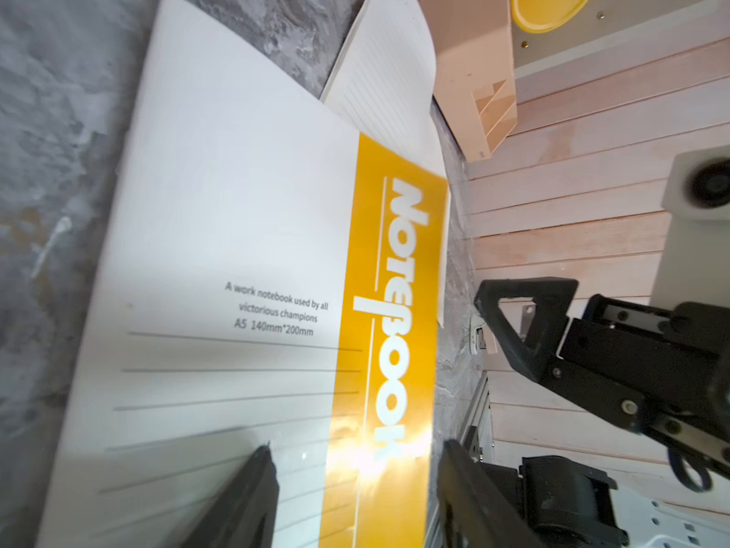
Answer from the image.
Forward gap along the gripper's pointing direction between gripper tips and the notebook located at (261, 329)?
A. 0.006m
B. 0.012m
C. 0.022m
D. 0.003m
C

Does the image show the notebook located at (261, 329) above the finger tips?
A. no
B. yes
B

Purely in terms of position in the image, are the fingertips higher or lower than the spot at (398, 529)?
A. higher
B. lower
A

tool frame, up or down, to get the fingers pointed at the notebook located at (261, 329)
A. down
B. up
B

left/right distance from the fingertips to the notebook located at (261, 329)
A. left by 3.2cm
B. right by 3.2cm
A

